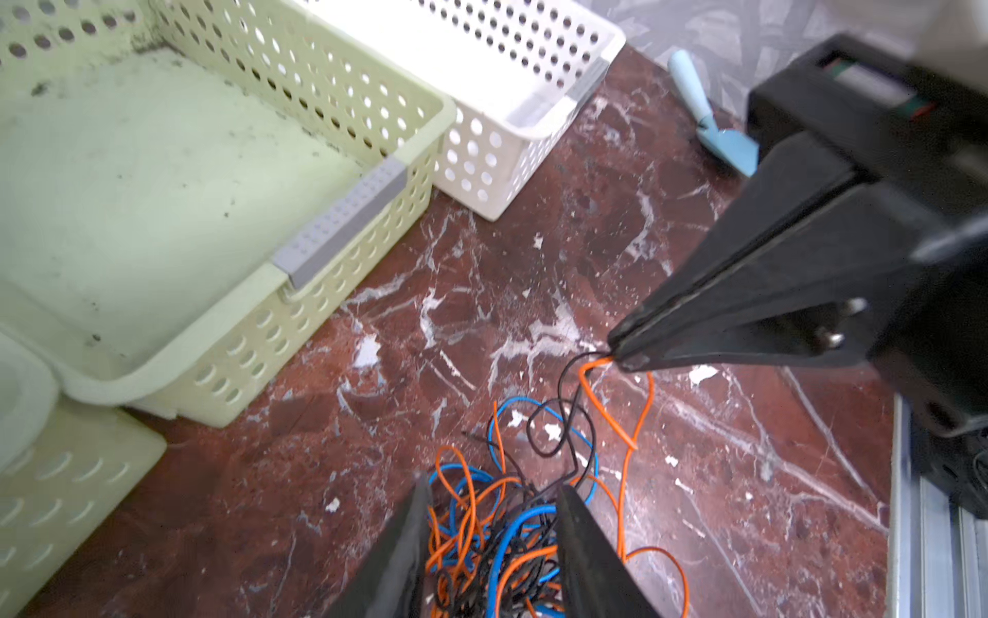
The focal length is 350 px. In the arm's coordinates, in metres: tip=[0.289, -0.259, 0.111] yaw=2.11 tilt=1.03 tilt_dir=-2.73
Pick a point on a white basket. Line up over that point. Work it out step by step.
White basket: at (519, 58)
Spot straight below the gripper: (451, 518)
Error right in the picture ~ 0.044 m
Error up in the picture ~ 0.404 m
Picture right, in the arm's axes = (cos(yaw), sin(yaw)) = (cos(2.11), sin(2.11)) = (-0.513, 0.858)
Picture up, in the arm's axes = (-sin(yaw), cos(yaw)) = (-0.858, -0.513)
Move = error right * picture right + error up * picture up = 0.044 * (-0.513, 0.858) + 0.404 * (-0.858, -0.513) = (-0.369, -0.170) m
Goal = tip + move = (0.289, -0.259) + (-0.369, -0.170) = (-0.080, -0.429) m
Length of the move = sqrt((-0.369)**2 + (-0.170)**2) = 0.406 m
Already lined up (within 0.02 m)? 0.406 >= 0.02, so no
